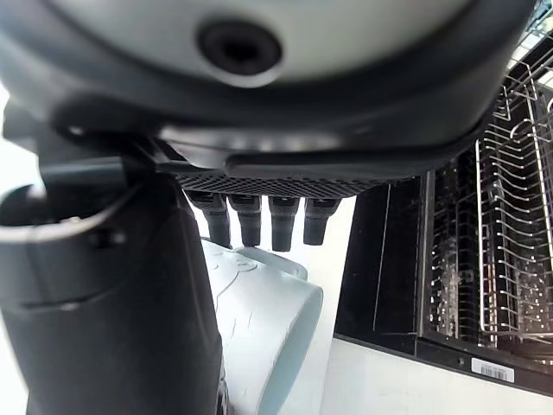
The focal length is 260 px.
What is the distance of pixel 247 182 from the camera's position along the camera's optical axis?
85mm

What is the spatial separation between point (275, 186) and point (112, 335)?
0.195ft

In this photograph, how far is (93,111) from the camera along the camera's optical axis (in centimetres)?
4.7

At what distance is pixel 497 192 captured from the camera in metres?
0.419

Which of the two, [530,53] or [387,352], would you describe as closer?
[387,352]

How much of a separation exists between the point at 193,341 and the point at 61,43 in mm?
64

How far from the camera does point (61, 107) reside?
47mm

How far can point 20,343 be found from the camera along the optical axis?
50 millimetres

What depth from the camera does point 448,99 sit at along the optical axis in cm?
4.7

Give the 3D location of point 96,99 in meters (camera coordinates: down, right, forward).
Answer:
(-0.020, -0.031, 0.045)

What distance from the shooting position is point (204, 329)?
6.8cm

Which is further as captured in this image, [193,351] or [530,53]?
[530,53]

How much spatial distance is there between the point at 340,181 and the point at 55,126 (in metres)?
0.065

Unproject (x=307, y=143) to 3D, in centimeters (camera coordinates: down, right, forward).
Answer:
(-1.5, 0.7, 5.4)

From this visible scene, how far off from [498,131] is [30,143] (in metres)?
0.631

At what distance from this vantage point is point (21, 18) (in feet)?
0.119

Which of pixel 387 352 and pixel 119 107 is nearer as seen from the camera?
pixel 119 107

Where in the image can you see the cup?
(258, 338)
